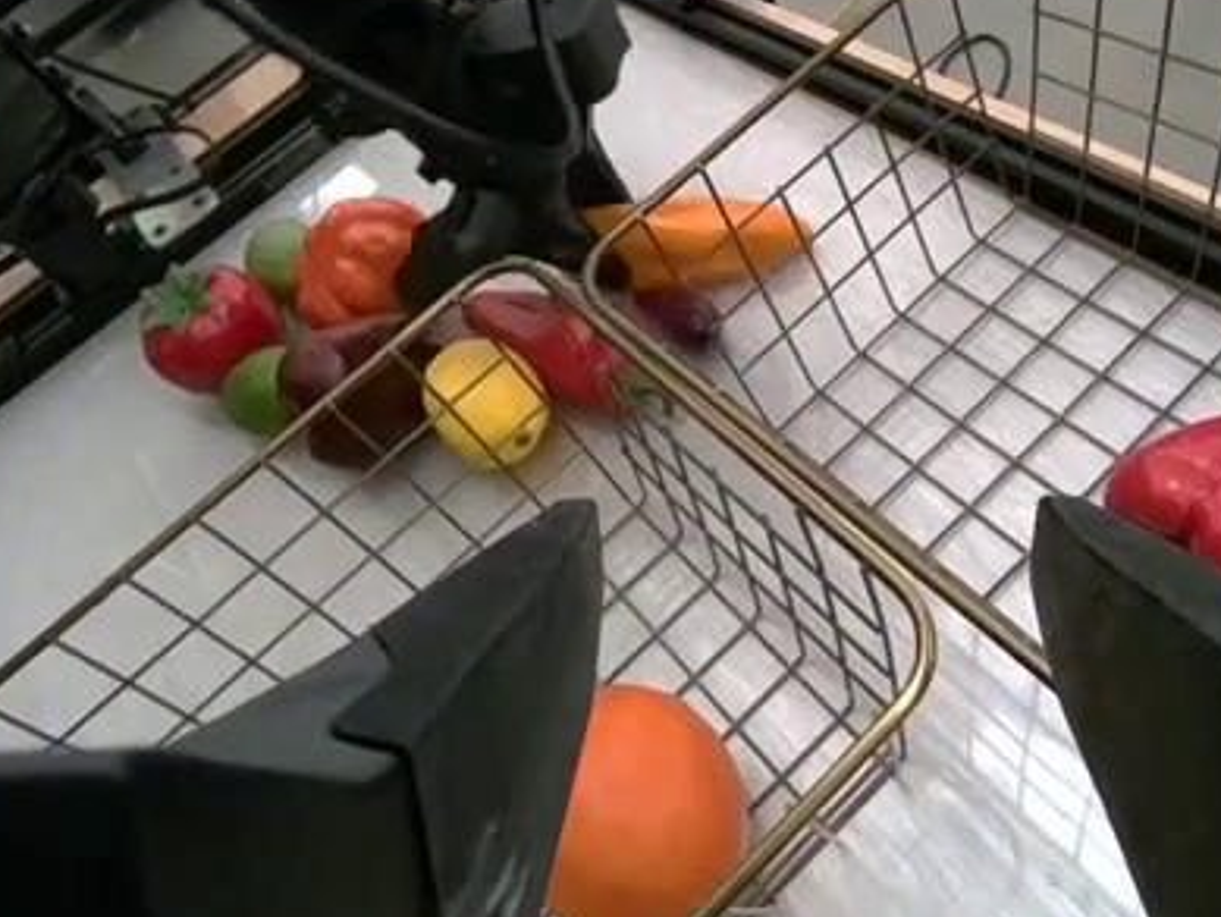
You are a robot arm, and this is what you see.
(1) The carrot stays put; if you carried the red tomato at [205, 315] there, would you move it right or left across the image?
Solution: right
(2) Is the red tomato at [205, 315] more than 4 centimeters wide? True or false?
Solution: true
